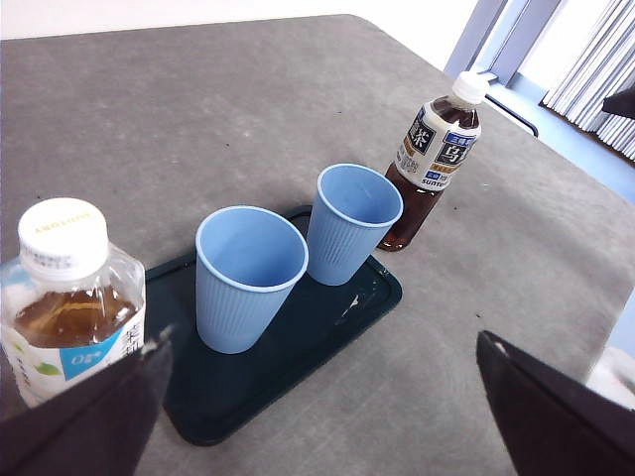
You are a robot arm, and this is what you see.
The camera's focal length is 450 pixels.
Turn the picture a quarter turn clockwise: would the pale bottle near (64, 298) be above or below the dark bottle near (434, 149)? Above.
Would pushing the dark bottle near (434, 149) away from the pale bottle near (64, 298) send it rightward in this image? Yes.
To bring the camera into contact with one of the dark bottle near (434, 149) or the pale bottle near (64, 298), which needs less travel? The pale bottle.
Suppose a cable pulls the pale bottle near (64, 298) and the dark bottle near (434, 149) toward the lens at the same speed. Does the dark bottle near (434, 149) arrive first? No.
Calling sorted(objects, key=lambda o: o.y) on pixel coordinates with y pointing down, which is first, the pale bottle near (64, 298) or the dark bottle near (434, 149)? The dark bottle.
